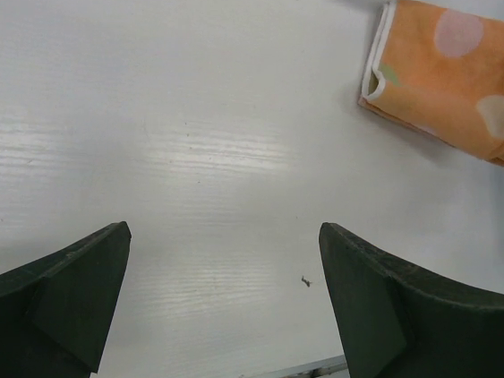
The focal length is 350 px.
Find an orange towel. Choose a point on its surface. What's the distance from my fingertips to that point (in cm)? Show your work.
Where the fingertips would meet: at (224, 230), depth ≈ 14.9 cm
Orange towel: at (449, 80), depth ≈ 32.3 cm
Ahead = object depth − fingertip depth = 32.3 − 14.9 = 17.4 cm
Right of the fingertips ≈ 20.3 cm
Down from the fingertips ≈ -12.1 cm
Straight-line distance = √(ahead² + right² + down²) = √(17.4² + 20.3² + (-12.1)²) = 29.3 cm
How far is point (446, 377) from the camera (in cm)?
6.5
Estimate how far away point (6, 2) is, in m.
0.204
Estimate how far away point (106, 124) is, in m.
0.228
